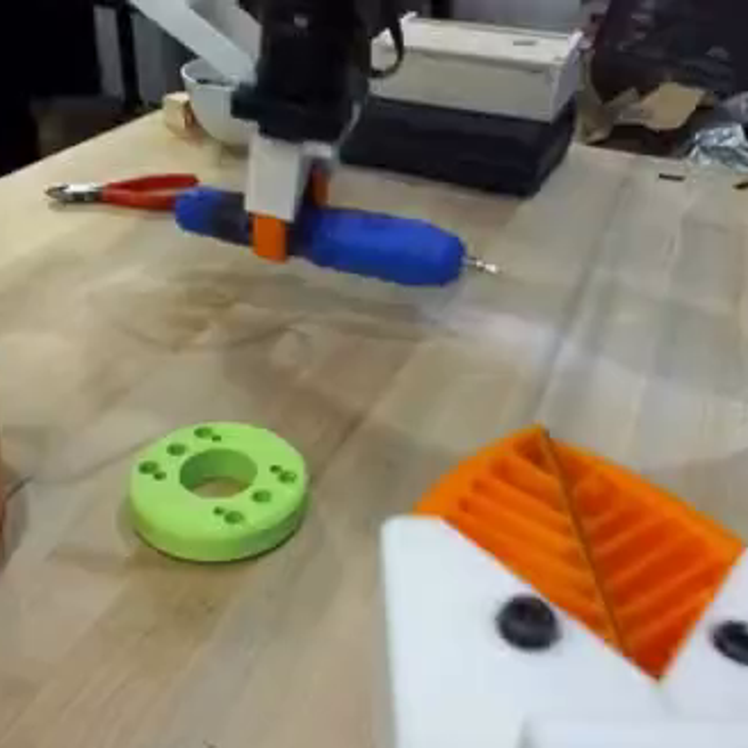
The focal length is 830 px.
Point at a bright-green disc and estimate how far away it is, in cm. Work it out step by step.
Position in the image: (220, 477)
Opposite edges: (131, 492), (306, 492)
Apparent size = 306 - 131 = 175 px
Physical size ≈ 8.4 cm
Depth = focal length * physical size / apparent size = 830 * 8.4 / 175 = 39.8 cm
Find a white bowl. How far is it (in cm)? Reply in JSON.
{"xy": [208, 106], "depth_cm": 81.5}
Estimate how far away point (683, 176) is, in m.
0.858
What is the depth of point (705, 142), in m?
1.433
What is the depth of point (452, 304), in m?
0.607
